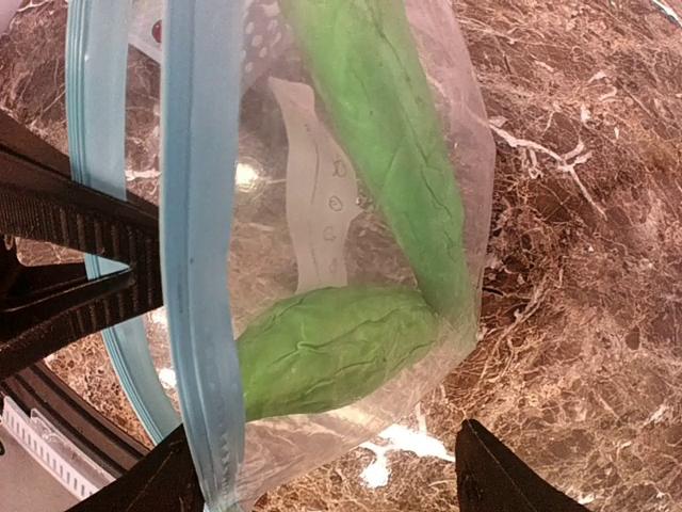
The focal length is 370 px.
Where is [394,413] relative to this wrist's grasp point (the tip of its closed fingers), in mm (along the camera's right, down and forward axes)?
(41, 51, 129)

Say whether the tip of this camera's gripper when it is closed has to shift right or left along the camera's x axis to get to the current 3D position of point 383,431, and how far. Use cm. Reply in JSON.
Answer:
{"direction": "right", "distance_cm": 3.4}

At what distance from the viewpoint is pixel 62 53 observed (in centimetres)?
28.1

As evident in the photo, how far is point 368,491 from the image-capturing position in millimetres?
222

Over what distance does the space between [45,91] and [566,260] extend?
0.506 m

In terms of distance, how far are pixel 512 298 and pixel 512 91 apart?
14.5 cm

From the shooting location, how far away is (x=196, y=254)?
0.211 ft

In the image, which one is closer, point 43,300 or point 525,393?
point 43,300

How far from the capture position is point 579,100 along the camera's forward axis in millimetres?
212

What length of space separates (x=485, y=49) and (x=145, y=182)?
10.86 inches

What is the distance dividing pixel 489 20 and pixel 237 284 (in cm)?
27.3

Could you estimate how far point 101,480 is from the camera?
0.251 meters

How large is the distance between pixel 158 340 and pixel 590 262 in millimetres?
315

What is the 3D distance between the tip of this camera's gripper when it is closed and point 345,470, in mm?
164

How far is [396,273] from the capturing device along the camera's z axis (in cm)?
22.4

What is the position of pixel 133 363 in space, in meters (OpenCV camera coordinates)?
(-0.055, 0.030, 0.089)

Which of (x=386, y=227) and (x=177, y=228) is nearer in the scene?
(x=177, y=228)

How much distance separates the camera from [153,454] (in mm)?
70

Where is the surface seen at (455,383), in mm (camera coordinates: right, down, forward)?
(81, 82, 218)

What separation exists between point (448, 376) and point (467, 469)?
14.2 centimetres

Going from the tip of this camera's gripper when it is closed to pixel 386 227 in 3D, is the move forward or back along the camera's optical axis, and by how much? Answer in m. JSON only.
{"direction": "forward", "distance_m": 0.128}

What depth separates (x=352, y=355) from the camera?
6.59 inches

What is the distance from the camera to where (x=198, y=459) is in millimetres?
75

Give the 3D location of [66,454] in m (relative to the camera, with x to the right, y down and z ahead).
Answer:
(-0.261, 0.195, 0.257)
